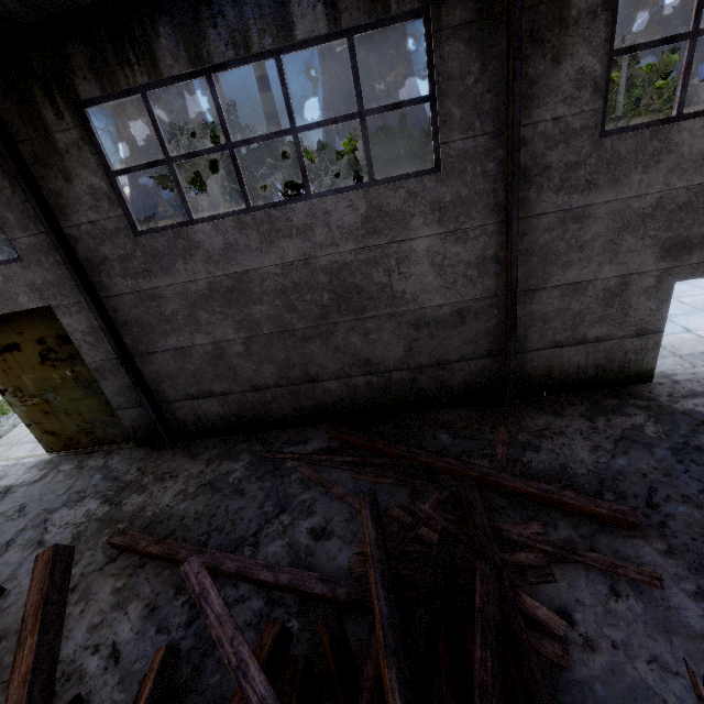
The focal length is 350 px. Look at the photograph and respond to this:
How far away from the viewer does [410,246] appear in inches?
250

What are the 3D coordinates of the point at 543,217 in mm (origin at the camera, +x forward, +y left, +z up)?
(6020, -3283, 2304)

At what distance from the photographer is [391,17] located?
4.96 m

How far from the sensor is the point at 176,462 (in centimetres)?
815

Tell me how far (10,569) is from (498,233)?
10647 mm

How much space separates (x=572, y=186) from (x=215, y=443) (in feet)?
29.3

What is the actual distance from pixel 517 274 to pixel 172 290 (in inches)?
257

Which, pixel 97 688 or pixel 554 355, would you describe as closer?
pixel 97 688

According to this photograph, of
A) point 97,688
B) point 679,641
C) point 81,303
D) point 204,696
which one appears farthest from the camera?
point 81,303

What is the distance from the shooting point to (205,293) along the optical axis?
6949 millimetres

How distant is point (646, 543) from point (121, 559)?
320 inches

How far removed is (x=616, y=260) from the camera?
20.7ft

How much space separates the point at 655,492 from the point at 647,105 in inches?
1676

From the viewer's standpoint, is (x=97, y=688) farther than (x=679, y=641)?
Yes

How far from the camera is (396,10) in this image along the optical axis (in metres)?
4.88

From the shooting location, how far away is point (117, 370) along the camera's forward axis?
7.90m

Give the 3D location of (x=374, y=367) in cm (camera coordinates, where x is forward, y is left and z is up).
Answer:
(757, -48, -34)

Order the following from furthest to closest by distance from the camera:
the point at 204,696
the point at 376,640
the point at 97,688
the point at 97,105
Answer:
the point at 97,105
the point at 97,688
the point at 204,696
the point at 376,640

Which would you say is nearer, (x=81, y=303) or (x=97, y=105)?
(x=97, y=105)

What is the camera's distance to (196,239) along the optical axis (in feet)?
21.2

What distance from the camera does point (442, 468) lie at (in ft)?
20.7

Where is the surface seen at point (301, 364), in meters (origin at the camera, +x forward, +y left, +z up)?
(7.61, 1.08, -0.27)

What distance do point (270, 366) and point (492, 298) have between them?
15.6ft
